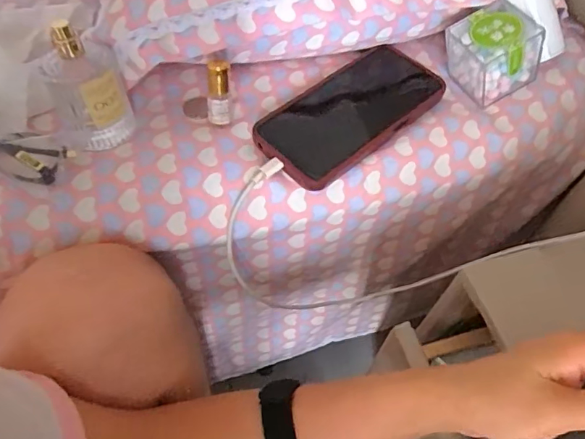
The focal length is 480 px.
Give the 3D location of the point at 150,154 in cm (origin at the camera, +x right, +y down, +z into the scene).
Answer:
(-11.0, -5.0, 36.9)

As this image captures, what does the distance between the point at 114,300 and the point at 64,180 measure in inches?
4.31

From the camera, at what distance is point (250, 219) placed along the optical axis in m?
0.371

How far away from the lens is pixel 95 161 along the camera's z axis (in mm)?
369

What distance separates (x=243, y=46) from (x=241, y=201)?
125mm

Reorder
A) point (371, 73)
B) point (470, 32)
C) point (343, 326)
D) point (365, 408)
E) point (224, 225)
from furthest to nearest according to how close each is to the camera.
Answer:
point (343, 326) > point (371, 73) > point (470, 32) > point (224, 225) > point (365, 408)

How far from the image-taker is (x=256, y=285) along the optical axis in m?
0.446

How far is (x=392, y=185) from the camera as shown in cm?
38.6

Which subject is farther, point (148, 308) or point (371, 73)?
point (371, 73)

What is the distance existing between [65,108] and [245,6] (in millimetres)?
170

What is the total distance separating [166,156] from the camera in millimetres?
366

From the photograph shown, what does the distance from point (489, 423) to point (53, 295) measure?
0.267 metres

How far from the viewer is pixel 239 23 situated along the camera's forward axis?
1.207 ft

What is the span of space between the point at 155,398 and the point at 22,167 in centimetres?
19.2

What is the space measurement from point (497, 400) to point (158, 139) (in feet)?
0.969

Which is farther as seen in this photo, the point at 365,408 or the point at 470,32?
the point at 470,32

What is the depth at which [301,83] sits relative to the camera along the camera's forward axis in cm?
42.5

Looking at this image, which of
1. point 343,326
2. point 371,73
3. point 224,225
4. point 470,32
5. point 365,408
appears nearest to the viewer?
point 365,408

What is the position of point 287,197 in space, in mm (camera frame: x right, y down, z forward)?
(-4, -17, 371)

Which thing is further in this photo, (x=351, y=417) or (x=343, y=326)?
(x=343, y=326)

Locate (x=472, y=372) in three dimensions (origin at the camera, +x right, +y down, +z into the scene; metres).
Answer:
(0.105, 0.089, 0.279)

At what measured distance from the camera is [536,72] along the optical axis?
1.383 ft

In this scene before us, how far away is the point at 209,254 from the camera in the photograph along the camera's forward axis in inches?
15.77
